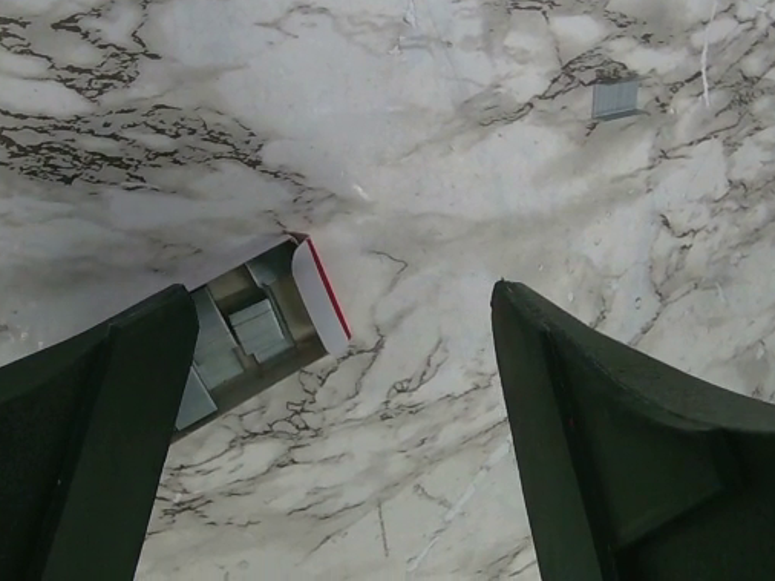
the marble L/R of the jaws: left
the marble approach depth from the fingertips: 42 millimetres
